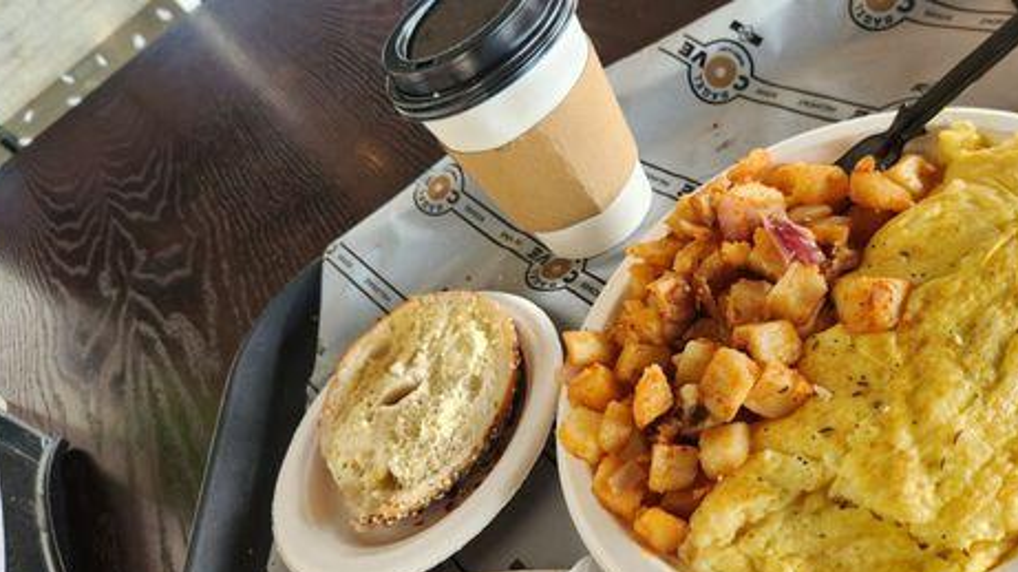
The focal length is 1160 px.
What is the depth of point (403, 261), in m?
0.659
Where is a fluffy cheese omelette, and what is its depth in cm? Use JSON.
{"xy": [950, 394], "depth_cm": 36.5}
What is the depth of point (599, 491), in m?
0.427
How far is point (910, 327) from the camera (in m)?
0.384
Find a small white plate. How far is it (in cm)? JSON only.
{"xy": [438, 526], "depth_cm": 49.3}
